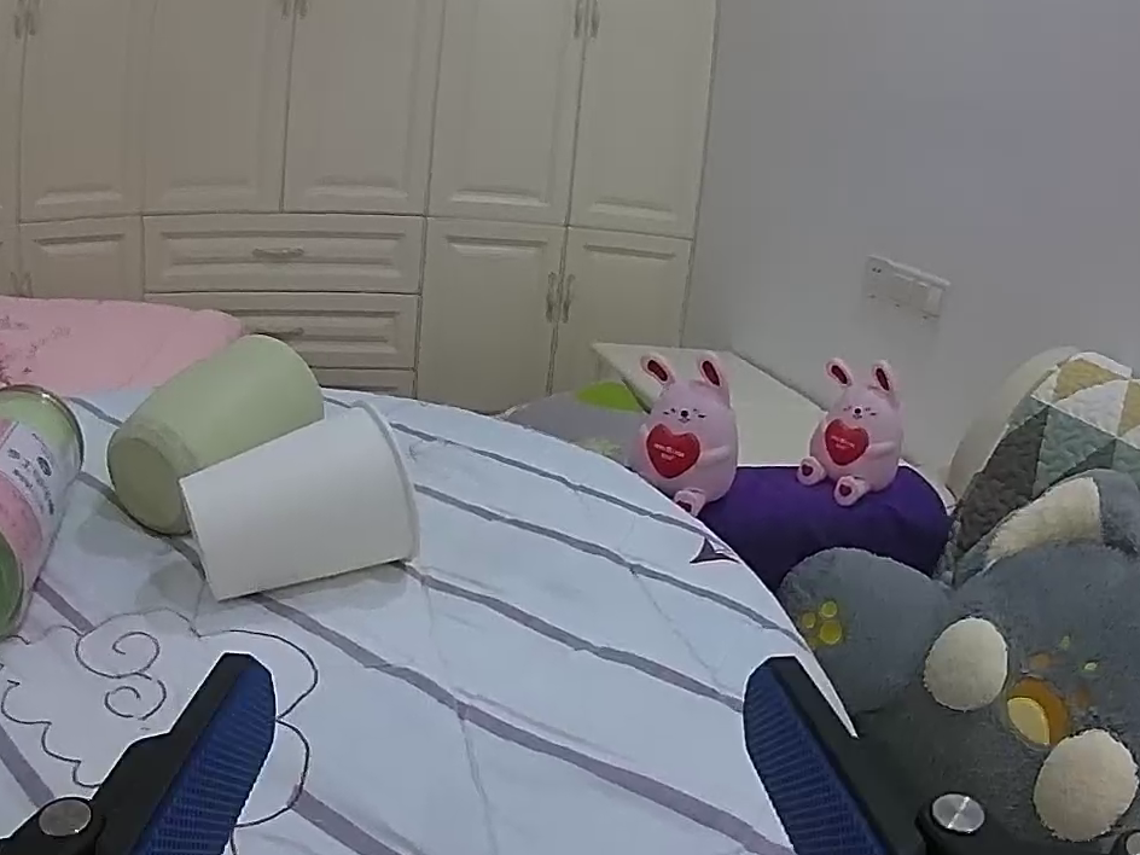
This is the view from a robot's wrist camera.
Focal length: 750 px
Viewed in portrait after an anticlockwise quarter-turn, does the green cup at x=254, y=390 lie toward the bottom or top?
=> bottom
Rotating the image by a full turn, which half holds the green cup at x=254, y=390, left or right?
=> left
